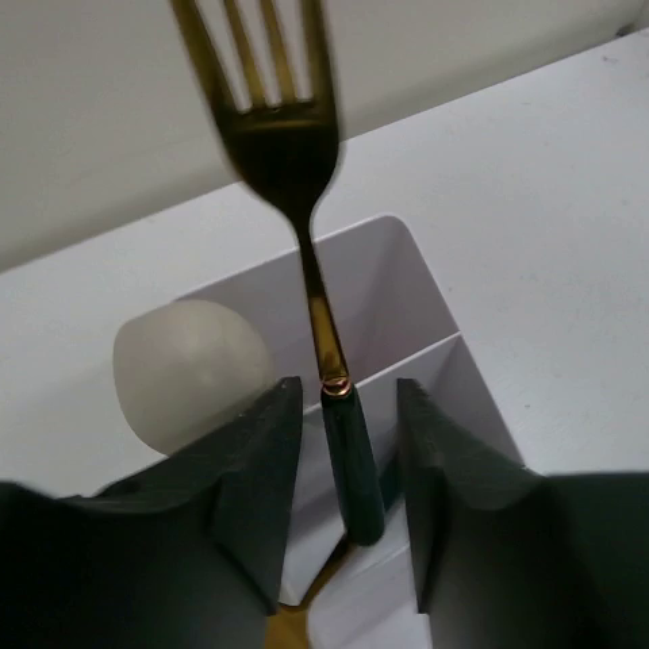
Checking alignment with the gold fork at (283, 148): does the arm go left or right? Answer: left
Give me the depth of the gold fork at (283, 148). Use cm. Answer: 11 centimetres
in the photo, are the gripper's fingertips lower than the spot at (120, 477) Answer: no
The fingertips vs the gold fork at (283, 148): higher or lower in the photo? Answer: lower
